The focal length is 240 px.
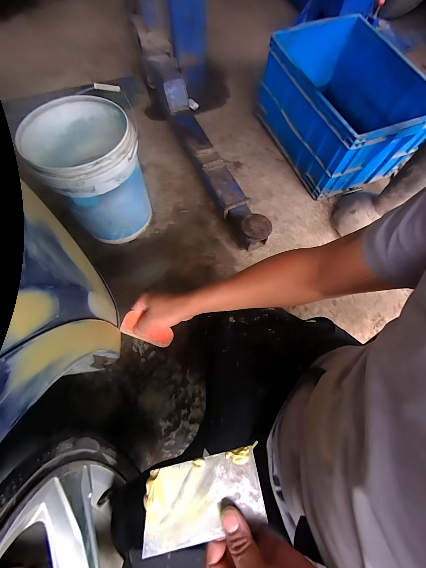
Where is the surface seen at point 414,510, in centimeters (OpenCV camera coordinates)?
(14.8, 16.6, 17.4)

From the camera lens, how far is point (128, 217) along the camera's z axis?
80.2cm

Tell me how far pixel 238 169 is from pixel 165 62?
0.56 metres

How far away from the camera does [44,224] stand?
0.891 ft

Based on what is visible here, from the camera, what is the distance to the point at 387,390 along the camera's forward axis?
221 mm

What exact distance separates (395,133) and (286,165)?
0.40 meters

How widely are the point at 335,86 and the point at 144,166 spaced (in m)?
0.90

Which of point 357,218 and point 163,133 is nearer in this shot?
point 357,218

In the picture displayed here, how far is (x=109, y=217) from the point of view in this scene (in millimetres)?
760

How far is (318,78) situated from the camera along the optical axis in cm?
103.9

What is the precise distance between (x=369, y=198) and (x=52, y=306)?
103.3 centimetres

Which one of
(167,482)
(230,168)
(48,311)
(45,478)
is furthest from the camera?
(230,168)

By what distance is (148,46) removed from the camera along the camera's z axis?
3.357 ft

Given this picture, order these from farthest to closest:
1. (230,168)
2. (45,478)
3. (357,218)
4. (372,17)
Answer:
(372,17)
(230,168)
(357,218)
(45,478)

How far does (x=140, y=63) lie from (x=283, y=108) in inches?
36.13

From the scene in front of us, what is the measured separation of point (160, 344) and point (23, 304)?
1.007 feet

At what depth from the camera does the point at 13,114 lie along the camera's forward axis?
3.957 feet

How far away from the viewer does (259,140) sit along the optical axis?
111.7cm

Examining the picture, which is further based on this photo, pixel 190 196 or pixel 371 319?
pixel 190 196

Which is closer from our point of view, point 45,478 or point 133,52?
point 45,478

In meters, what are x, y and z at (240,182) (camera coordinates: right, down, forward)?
(0.115, -0.433, 1.012)

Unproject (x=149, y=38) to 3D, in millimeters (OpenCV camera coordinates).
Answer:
(-271, -1054, 1023)

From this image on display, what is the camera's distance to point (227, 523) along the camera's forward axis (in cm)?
23.5
